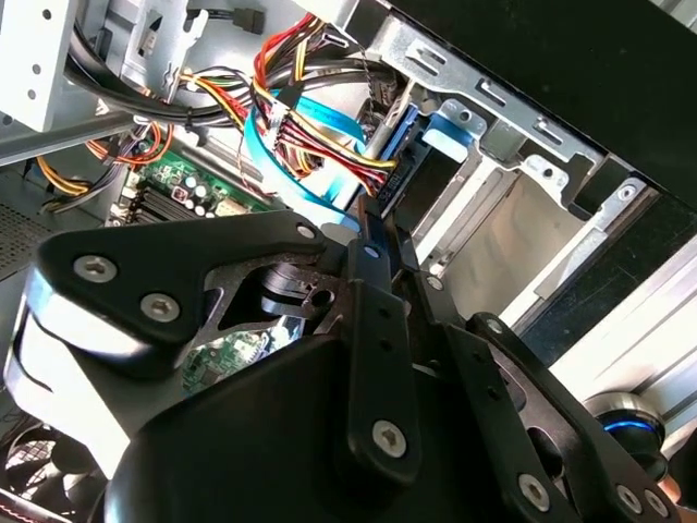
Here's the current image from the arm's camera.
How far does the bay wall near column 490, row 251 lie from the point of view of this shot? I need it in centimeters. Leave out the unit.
27.3

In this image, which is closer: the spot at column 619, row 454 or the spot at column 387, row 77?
spot at column 619, row 454

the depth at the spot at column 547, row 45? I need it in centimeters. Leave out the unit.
12.0

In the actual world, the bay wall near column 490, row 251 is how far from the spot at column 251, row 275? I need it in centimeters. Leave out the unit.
20.2

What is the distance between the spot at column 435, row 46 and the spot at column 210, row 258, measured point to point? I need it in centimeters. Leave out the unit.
9.3

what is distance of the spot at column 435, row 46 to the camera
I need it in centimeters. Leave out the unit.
12.8

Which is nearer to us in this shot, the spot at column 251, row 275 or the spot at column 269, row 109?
spot at column 251, row 275

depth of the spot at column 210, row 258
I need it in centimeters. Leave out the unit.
8.9

